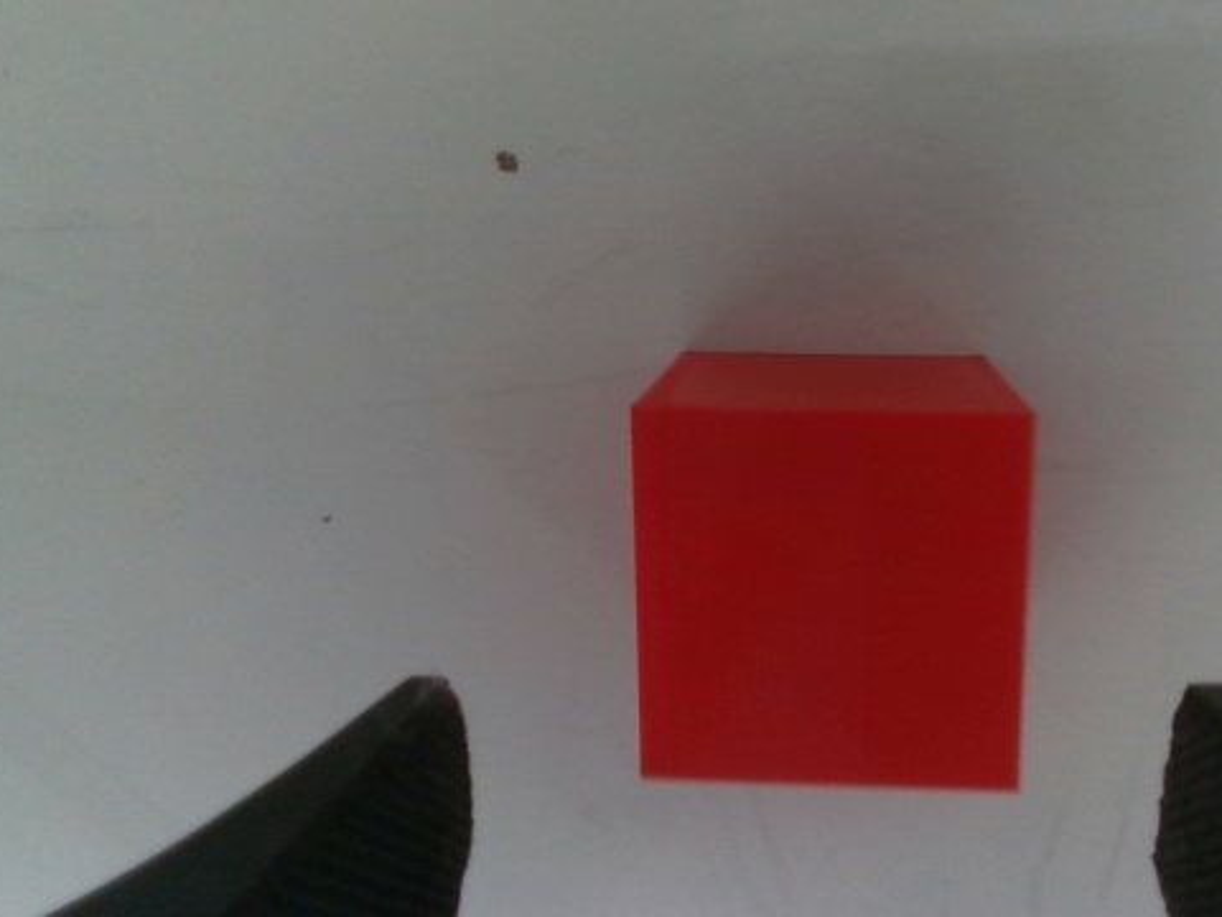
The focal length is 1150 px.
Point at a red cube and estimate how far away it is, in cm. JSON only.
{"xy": [831, 566], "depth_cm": 13.2}
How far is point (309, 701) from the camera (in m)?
0.197
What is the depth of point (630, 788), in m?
0.198
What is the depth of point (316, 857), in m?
0.084
